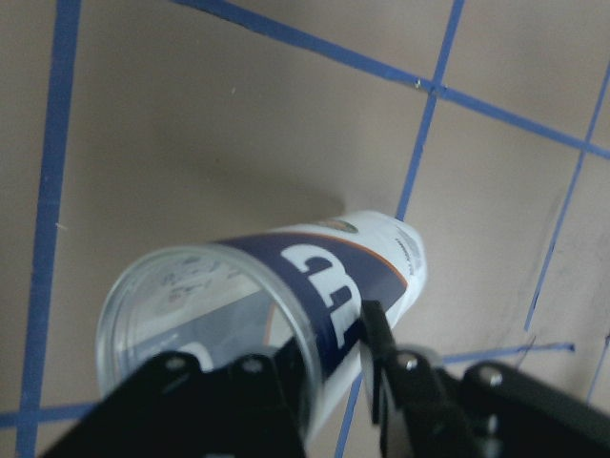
Query: Looking at this photo, is the surface at [11, 210] farther from the camera than the surface at [446, 251]?
(a) Yes (b) No
Result: (b)
Query: Distance, the surface at [88, 137] to the surface at [452, 121]?
(a) 25.9 centimetres (b) 53.5 centimetres
Result: (a)
Query: Quick one: the surface at [88, 137] nearer the lens than the surface at [452, 121]?
(a) Yes (b) No
Result: (a)
Query: how far is it the surface at [433, 335] to the surface at [11, 210]
(a) 55.6 centimetres (b) 33.8 centimetres
Result: (b)
